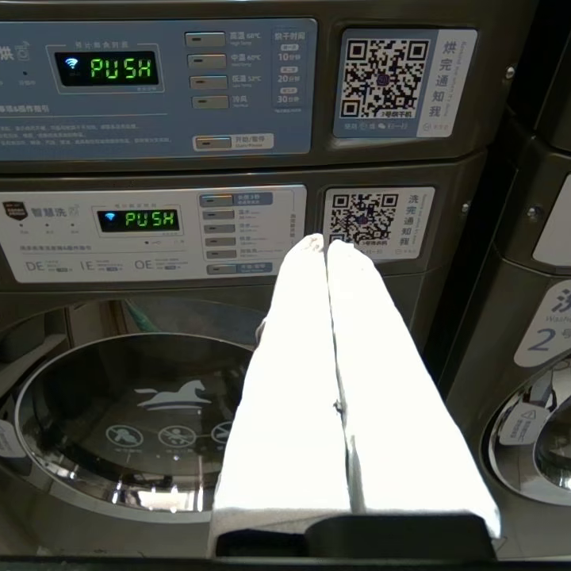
Operator: What would you say the width of the QR label at (x=384, y=62) is? (Unit: mm) Return JSON.
Robot: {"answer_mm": 64}
Operator: From where this photo was taken, how far away is the washer at (x=59, y=181)? (Unit: mm) Return JSON.
Robot: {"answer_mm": 440}
